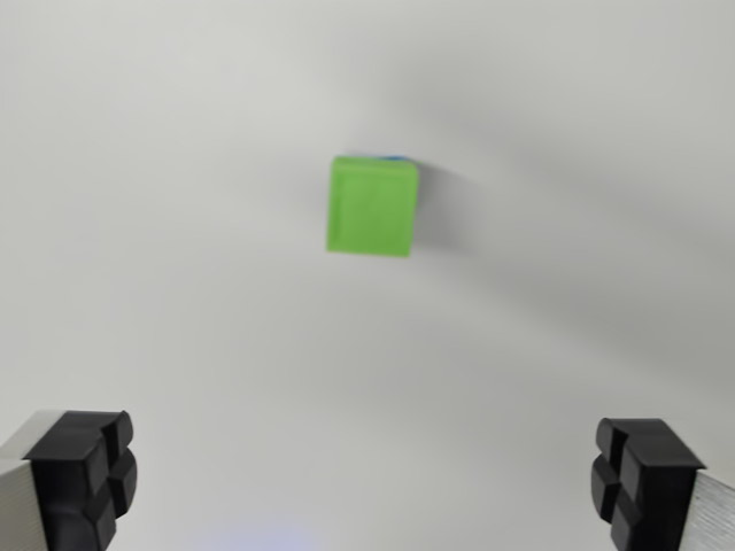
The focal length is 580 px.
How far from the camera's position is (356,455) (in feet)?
1.730

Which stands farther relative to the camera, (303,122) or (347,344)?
(347,344)

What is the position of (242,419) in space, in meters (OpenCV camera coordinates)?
(-0.118, 0.126, 0.516)

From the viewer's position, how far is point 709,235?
47.1 centimetres

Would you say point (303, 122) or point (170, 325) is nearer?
point (303, 122)

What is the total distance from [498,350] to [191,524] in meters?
0.328

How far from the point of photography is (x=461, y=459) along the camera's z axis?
1.735 ft

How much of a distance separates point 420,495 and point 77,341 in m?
0.331

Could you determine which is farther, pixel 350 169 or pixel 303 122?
pixel 303 122

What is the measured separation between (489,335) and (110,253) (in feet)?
1.047

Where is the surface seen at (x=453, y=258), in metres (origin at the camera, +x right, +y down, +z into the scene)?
(0.063, -0.015, 0.476)

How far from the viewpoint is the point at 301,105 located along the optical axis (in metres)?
0.440

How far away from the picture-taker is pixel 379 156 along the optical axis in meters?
0.450

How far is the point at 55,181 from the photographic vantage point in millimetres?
456

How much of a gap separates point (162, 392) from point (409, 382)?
21.5 centimetres

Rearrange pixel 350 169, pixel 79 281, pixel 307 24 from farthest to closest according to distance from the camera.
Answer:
pixel 79 281 → pixel 307 24 → pixel 350 169

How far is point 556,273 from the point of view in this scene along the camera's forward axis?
480 mm

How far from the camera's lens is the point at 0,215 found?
463 mm

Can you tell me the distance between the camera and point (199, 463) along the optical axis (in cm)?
52.8

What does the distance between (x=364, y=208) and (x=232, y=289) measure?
17.3 cm

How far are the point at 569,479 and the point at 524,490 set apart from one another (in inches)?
1.65

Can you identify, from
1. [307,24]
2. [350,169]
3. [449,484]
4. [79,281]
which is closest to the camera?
[350,169]

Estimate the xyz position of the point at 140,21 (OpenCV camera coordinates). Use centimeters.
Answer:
(-17.0, -18.5, 42.4)
